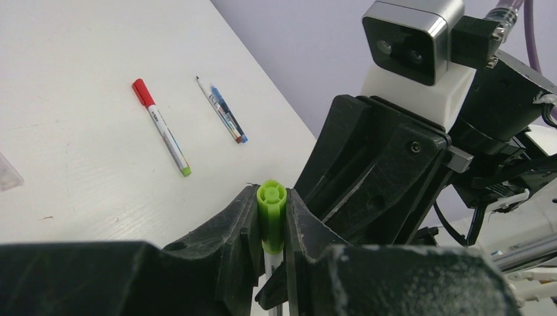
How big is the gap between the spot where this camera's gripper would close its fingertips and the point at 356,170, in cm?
5.8

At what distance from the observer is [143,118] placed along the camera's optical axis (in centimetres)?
34.2

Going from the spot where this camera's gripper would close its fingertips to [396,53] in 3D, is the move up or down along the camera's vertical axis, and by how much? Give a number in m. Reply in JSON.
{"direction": "up", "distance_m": 0.073}

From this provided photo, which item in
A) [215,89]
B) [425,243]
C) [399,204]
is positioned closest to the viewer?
[399,204]

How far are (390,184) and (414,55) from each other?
0.217 ft

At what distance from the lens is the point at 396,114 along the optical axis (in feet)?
0.525

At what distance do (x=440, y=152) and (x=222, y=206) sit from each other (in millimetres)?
272

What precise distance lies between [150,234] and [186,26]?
44.3cm

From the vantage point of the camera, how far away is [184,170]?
33.7 centimetres

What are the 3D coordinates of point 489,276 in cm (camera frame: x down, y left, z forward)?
(1.3, -2.3, 3.2)

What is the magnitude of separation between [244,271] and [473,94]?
18.9 centimetres

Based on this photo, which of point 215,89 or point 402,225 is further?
point 215,89

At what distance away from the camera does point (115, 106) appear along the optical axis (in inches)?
12.60

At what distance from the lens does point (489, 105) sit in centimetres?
18.2

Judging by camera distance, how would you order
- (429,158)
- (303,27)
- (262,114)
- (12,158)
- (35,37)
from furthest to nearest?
(303,27) → (262,114) → (35,37) → (12,158) → (429,158)

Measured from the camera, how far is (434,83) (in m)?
0.149

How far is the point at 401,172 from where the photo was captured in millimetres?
145

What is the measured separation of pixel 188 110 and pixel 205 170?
0.104 meters

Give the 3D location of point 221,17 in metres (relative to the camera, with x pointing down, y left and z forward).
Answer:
(-0.367, 0.157, 0.725)

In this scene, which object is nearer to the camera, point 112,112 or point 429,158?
point 429,158

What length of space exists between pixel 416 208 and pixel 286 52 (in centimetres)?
64.1

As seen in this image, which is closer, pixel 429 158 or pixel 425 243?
pixel 429 158

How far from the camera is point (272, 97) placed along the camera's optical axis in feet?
2.235

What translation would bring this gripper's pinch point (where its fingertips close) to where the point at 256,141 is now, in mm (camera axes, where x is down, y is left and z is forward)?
(-51, 41, 358)

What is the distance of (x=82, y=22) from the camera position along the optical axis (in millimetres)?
355

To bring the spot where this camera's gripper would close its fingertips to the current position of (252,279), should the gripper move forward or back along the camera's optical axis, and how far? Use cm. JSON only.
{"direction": "back", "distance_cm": 4.5}

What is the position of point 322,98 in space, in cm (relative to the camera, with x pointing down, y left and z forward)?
(-16.0, -10.3, 72.7)
